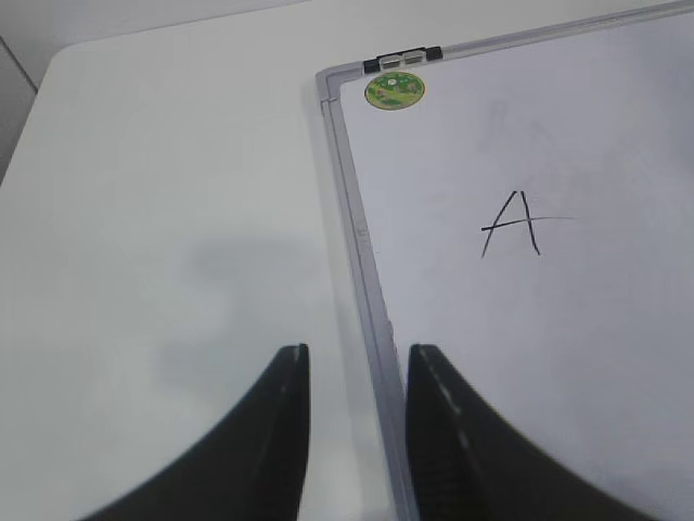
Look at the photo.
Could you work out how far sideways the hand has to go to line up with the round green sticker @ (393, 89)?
Roughly 37 millimetres right.
